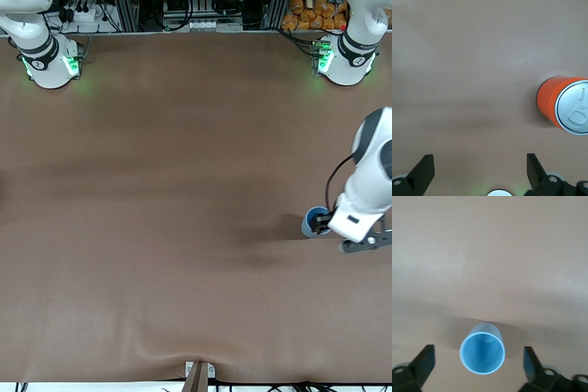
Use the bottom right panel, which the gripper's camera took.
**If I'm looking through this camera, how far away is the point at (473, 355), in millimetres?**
317 mm.

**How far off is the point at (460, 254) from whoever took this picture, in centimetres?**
36.5 cm.

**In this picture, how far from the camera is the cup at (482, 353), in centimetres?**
33.6 cm.

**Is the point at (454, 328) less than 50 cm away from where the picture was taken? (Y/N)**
Y.

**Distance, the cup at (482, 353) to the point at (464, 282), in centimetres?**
16.4 cm.

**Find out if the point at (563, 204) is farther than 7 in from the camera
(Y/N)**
Y.

